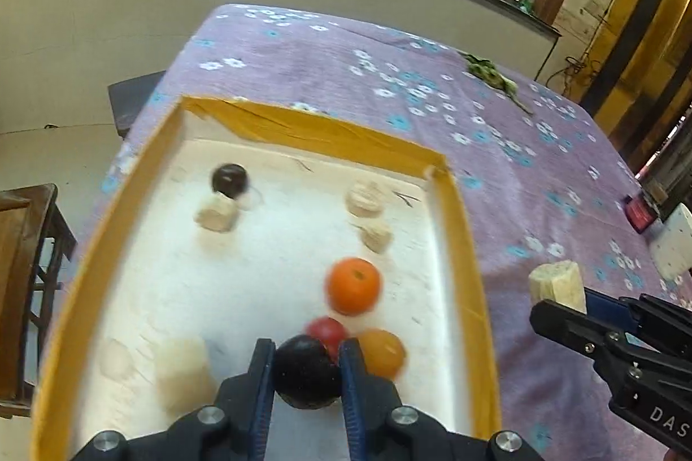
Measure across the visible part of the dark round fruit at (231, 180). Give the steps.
Actual size ≈ 2.6 cm
Edges: (213, 172), (247, 187)
Size in the image = √((247 - 213)² + (187 - 172)²) = 37 px
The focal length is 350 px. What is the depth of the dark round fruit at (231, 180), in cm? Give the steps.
Distance from the camera = focal length · actual size / size in the image = 350 · 2.6 / 37 = 24.6 cm
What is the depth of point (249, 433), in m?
0.071
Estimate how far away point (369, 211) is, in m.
0.257
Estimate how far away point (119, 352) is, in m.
0.172
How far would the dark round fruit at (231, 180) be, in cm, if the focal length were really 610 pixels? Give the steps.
Distance from the camera = focal length · actual size / size in the image = 610 · 2.6 / 37 = 42.9 cm
